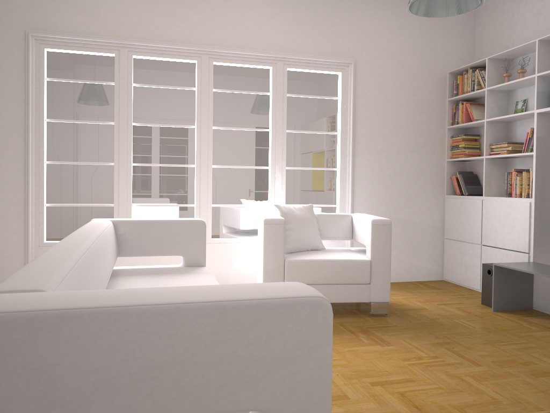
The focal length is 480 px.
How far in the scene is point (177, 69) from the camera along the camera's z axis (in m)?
4.88

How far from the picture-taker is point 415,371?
2868mm

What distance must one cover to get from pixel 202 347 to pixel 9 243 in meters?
4.15

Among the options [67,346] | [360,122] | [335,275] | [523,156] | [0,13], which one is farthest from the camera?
[360,122]

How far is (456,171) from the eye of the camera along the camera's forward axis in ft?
18.7

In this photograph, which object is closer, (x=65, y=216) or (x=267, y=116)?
(x=65, y=216)

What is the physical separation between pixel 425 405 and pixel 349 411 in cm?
40

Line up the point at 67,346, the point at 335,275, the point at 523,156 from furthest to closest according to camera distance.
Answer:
the point at 523,156 > the point at 335,275 > the point at 67,346

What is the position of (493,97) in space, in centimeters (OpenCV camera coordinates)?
(232, -105, 504)

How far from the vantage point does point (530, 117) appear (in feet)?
15.5

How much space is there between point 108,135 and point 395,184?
10.4 feet

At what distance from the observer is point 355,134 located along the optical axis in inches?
211

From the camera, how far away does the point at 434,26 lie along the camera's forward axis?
18.4 ft

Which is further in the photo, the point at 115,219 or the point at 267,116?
the point at 267,116

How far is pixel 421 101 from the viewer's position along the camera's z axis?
220 inches

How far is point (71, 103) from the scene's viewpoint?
15.2 feet

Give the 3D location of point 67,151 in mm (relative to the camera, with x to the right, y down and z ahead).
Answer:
(-2012, -438, 4628)

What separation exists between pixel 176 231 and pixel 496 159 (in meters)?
3.54

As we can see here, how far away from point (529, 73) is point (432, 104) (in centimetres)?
108

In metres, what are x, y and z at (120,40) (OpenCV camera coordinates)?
(-1.51, -1.53, 4.66)

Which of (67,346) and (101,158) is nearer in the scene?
(67,346)

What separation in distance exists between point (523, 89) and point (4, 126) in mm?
5116

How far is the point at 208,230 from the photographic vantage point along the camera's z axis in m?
4.96
